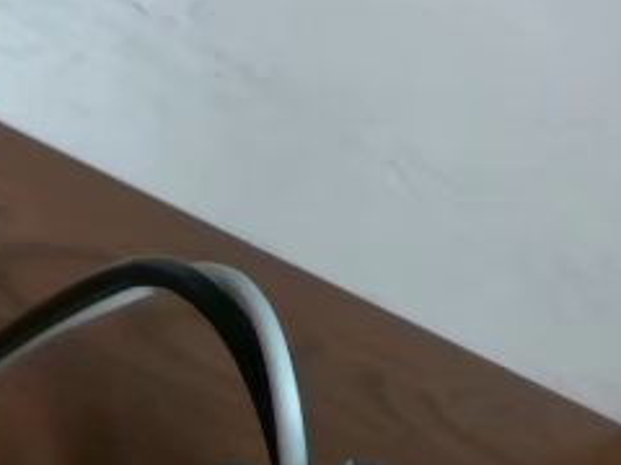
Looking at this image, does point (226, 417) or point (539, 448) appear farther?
point (539, 448)

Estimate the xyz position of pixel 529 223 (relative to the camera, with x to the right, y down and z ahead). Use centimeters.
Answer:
(17.5, -0.7, 67.7)

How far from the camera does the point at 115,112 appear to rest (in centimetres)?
55.6

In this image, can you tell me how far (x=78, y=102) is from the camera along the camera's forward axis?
54.8 cm

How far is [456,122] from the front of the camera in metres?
0.577

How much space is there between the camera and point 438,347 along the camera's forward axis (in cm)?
81.3

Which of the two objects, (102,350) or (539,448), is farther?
(539,448)

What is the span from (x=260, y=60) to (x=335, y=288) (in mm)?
269

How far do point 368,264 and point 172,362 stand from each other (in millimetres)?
214

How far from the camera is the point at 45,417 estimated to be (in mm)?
487

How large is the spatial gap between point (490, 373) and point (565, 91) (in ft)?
1.265

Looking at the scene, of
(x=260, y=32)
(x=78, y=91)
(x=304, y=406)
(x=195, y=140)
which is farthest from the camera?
(x=304, y=406)

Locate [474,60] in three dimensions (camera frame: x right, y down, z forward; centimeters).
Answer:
(10.4, -10.9, 53.2)

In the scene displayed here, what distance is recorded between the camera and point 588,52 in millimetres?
530

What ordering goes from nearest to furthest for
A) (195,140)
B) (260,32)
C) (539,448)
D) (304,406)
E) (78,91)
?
1. (260,32)
2. (78,91)
3. (195,140)
4. (304,406)
5. (539,448)

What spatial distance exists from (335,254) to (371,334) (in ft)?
0.298

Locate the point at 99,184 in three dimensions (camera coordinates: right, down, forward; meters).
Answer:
(-0.150, -0.034, 0.596)

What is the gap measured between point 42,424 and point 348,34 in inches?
11.50

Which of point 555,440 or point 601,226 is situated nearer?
point 601,226

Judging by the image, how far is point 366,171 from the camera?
0.617 m

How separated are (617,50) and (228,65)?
24.5cm

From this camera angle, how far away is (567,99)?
1.853ft

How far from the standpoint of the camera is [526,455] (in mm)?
838
